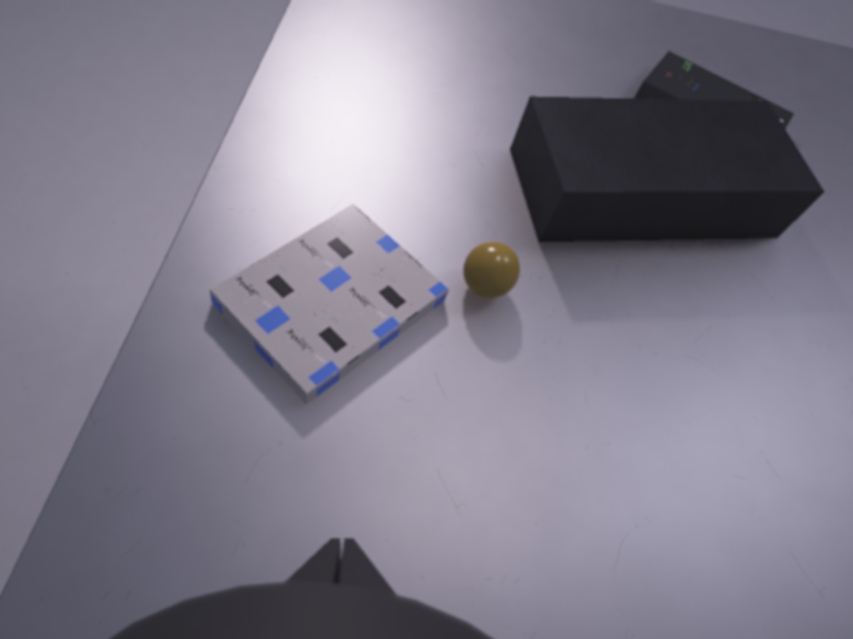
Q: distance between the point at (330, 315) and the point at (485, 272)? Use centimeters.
11.6
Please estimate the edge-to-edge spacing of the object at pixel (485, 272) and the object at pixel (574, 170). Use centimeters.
4.9
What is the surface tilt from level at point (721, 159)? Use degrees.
0
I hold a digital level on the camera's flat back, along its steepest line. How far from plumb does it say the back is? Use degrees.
55
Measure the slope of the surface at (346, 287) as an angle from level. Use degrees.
0
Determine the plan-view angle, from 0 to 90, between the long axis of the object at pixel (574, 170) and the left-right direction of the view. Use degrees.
9
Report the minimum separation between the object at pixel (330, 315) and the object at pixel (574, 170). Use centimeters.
10.6
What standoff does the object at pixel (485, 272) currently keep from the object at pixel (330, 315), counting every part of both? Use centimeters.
1.5
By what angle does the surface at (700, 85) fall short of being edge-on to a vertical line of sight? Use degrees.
90
